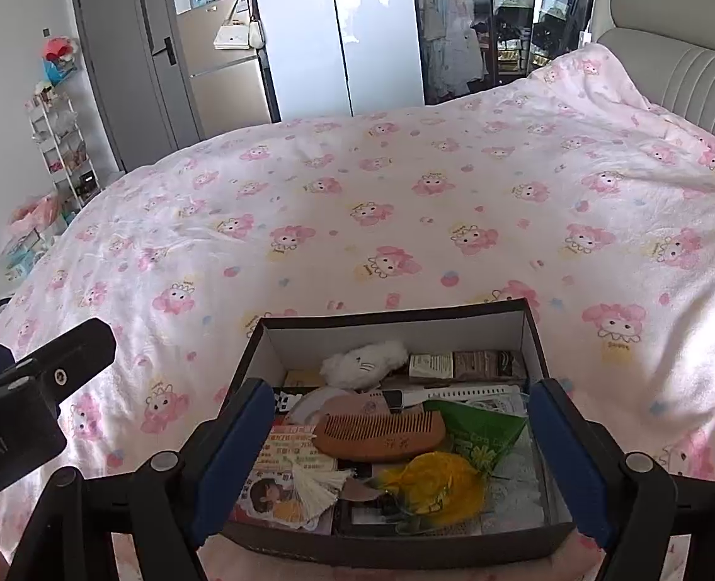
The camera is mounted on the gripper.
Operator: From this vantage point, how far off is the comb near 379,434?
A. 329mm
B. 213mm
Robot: A. 329mm
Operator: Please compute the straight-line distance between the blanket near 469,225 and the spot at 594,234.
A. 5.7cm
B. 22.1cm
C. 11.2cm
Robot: B. 22.1cm
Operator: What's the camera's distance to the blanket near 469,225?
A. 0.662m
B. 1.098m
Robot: A. 0.662m
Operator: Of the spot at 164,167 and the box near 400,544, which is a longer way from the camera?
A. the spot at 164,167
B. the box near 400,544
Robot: A. the spot at 164,167
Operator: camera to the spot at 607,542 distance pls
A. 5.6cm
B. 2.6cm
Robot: A. 5.6cm
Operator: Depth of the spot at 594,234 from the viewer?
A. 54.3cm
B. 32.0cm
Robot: A. 54.3cm
